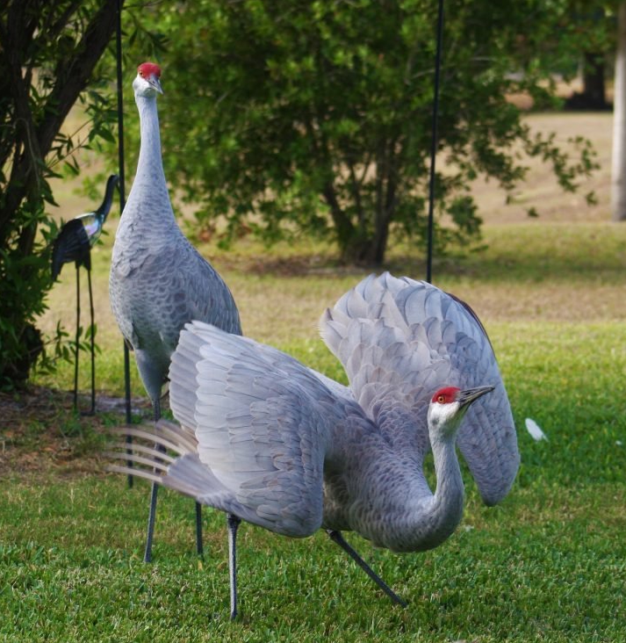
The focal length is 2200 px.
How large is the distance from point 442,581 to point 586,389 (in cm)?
685

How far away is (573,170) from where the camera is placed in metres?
26.0

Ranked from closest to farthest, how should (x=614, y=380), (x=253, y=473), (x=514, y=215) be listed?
(x=253, y=473) < (x=614, y=380) < (x=514, y=215)

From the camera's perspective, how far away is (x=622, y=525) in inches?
437

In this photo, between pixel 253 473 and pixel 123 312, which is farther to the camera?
pixel 123 312

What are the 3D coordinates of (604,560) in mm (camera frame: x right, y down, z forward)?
(1331, 1092, 10030)

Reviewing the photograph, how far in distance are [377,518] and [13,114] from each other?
251 inches

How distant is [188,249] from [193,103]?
1486 centimetres

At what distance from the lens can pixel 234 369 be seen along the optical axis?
7667 millimetres

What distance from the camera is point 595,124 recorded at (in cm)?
5501

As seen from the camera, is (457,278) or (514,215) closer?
(457,278)

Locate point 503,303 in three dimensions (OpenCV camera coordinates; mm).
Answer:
(2005, -189, 23116)

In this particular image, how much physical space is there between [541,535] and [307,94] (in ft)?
42.9

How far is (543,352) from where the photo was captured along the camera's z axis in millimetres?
18226

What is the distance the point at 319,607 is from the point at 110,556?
4.26ft

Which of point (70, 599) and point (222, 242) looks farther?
point (222, 242)

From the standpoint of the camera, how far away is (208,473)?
769 cm

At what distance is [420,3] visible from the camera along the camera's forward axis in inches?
923

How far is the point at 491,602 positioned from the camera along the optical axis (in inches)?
352

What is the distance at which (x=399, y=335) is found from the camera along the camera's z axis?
9040 mm

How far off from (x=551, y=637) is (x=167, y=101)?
55.4 ft

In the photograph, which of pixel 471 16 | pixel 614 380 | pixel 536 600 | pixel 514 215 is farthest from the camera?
pixel 514 215

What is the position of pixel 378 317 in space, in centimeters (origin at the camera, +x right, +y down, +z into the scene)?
(28, -2, 922)
